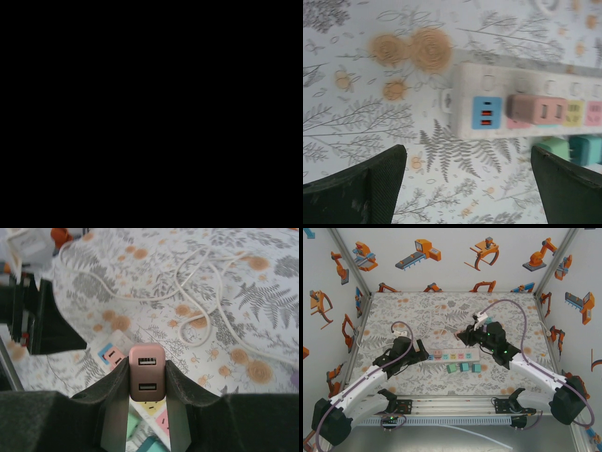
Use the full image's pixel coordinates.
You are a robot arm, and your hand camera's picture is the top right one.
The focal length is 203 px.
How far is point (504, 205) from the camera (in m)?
0.282
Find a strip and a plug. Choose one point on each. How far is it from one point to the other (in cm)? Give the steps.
Strip: pixel (473, 90), depth ≈ 20.3 cm
Plug: pixel (536, 110), depth ≈ 18.0 cm
Offset across the image ≈ 5.9 cm
Depth offset = 20.3 - 18.0 = 2.3 cm
Straight-line distance = sqrt(offset across the image^2 + depth offset^2) = sqrt(5.9^2 + 2.3^2) = 6.3 cm
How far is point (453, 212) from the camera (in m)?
0.253
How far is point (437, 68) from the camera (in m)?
0.216
